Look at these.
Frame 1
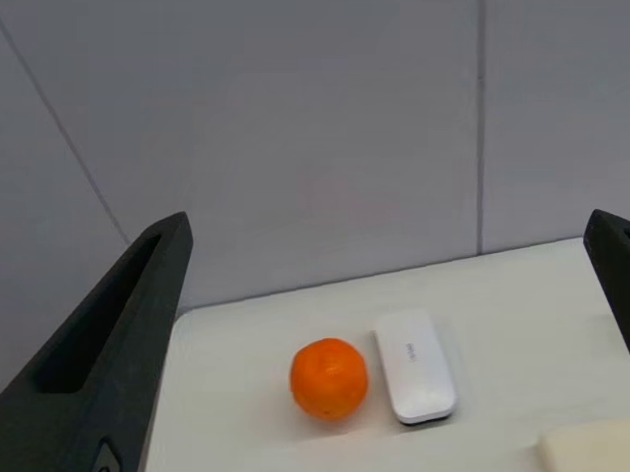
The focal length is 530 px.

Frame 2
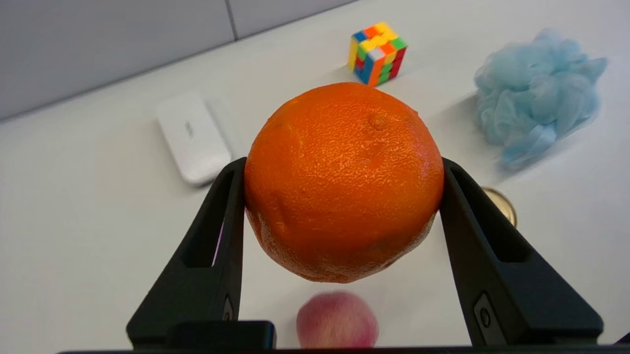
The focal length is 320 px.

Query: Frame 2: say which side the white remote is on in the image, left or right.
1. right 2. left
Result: 2.
